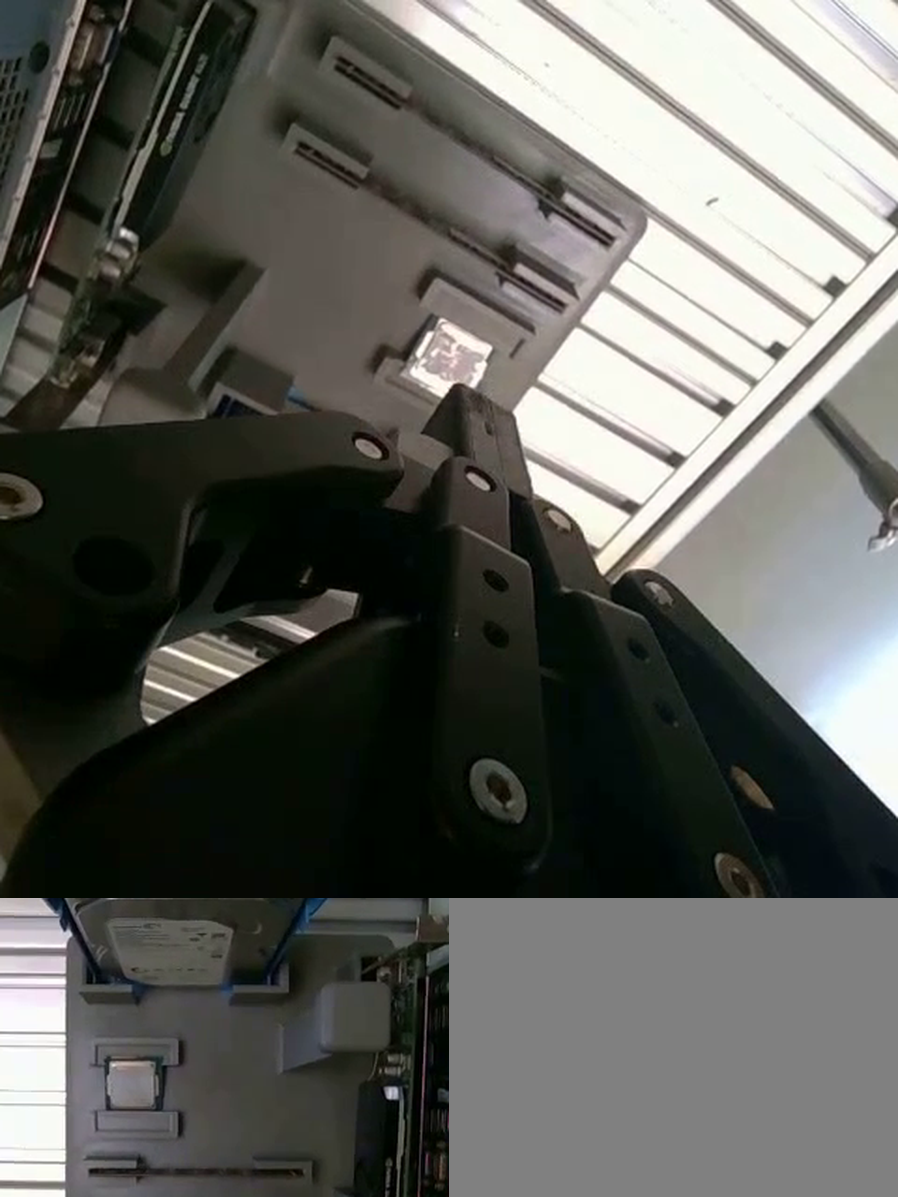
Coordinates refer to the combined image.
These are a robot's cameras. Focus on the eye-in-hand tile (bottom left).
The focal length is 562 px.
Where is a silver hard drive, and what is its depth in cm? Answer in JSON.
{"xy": [173, 942], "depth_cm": 27.8}
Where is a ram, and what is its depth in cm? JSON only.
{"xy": [198, 1167], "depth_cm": 36.9}
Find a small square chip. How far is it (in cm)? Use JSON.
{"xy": [130, 1081], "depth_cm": 36.0}
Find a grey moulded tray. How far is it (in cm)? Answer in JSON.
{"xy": [244, 1064], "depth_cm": 36.8}
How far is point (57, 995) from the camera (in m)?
0.38
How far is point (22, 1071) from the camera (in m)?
0.38
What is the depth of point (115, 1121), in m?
0.36
